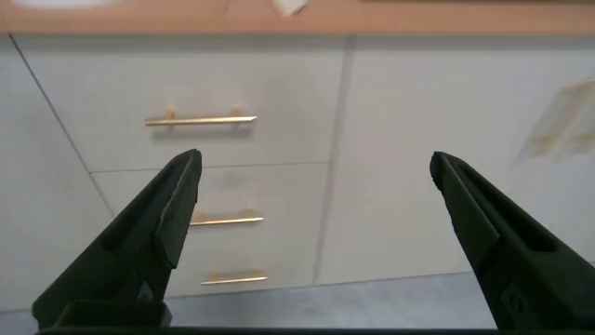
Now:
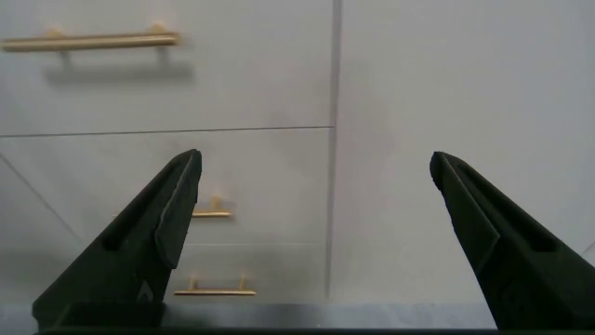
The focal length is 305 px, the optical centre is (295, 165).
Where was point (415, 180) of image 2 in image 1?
[376, 194]
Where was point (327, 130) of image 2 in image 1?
[327, 164]
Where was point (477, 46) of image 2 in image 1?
[407, 123]
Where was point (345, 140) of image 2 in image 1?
[336, 171]
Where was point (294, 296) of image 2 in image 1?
[288, 286]
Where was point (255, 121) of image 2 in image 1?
[285, 161]
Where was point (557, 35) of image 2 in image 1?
[444, 118]
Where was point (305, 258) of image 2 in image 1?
[301, 253]
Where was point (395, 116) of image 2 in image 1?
[365, 157]
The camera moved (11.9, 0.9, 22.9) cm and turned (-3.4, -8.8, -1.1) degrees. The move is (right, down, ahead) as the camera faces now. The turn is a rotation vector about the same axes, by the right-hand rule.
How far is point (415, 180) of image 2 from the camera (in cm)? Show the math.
Same point in image 1: (376, 194)
Lens distortion: small
Without the rotation = (376, 194) rotated by (3.4, 8.8, 1.1) degrees = (428, 179)
Shift in x = 428 − 415 = 13 px
Pixels from centre = 428 − 295 = 133 px
Depth = (focal length × move right − pixels from centre × move ahead) / shift = (305 × 11.9 − 133 × 22.9) / 13 = (3629.5 − 3045.7) / 13 = 583.8 / 13 = 44.9 cm
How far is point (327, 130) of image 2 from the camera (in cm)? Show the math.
Same point in image 1: (327, 164)
Lens distortion: small
Without the rotation = (327, 164) rotated by (3.4, 8.8, 1.1) degrees = (376, 147)
Shift in x = 376 − 327 = 49 px
Pixels from centre = 376 − 295 = 81 px
Depth = (focal length × move right − pixels from centre × move ahead) / shift = (305 × 11.9 − 81 × 22.9) / 49 = (3629.5 − 1854.9) / 49 = 1774.6 / 49 = 36.2 cm
